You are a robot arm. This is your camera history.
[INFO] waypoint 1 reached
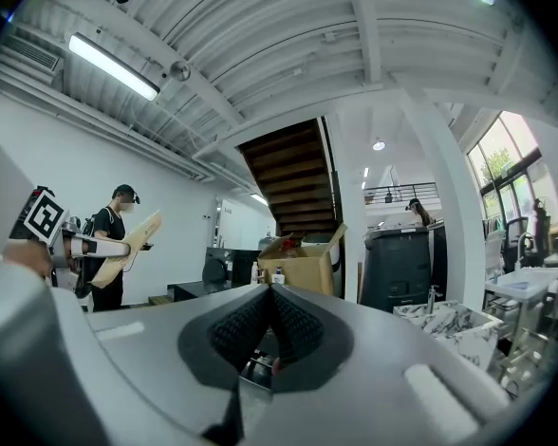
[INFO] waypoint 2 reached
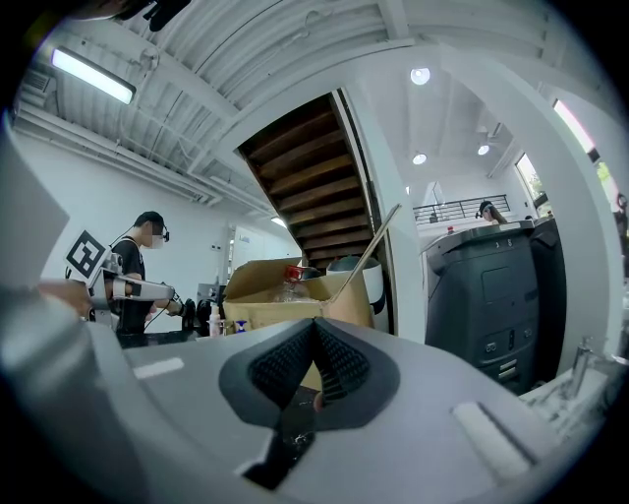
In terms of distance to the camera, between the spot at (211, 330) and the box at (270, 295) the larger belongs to the box at (270, 295).
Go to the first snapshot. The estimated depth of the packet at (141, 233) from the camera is 0.7 ft.
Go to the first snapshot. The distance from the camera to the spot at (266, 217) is 15.6 ft.
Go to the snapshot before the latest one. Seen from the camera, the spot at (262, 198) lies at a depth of 12.7 ft.
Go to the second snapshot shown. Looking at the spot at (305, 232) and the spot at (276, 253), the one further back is the spot at (276, 253).
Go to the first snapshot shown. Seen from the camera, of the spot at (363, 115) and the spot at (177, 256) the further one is the spot at (363, 115).
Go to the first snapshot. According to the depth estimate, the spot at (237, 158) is 7.4 ft from the camera.
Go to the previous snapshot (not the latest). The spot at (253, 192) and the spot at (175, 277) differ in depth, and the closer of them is the spot at (175, 277).
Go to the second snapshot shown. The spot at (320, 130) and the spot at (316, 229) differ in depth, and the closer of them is the spot at (320, 130).
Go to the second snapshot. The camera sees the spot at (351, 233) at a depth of 7.3 ft.
